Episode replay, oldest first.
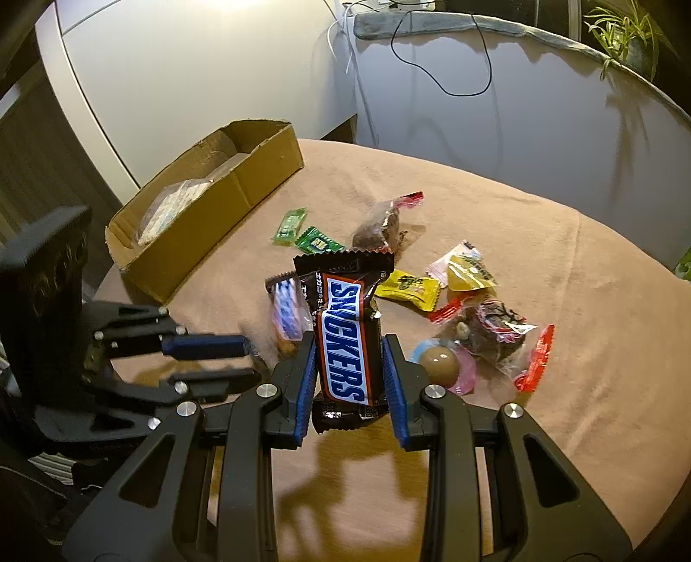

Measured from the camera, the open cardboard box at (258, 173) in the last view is 10in away.
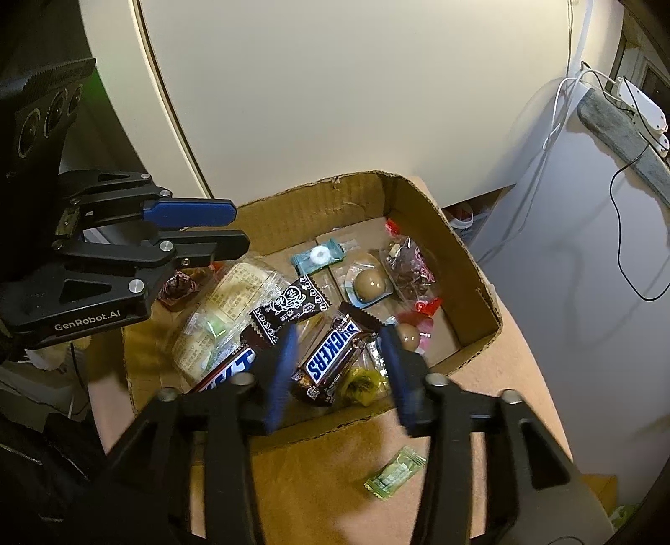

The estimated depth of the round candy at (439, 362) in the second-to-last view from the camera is 6in.
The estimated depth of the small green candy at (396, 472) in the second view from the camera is 6in.
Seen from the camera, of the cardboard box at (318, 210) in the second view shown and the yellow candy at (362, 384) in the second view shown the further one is the cardboard box.
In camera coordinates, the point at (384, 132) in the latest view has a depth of 10in.
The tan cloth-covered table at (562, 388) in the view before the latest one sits 5in from the camera.
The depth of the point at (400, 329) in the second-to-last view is 7in.
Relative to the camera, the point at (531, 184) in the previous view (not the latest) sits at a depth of 22in.
